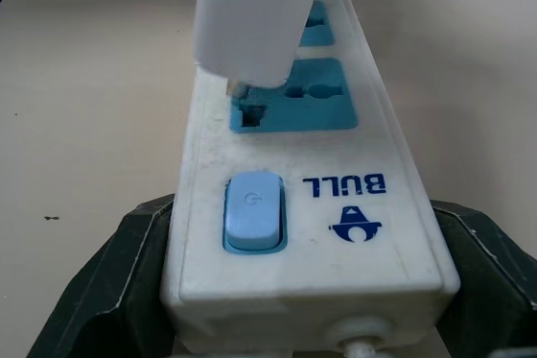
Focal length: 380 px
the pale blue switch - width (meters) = 0.012
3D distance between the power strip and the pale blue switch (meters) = 0.010
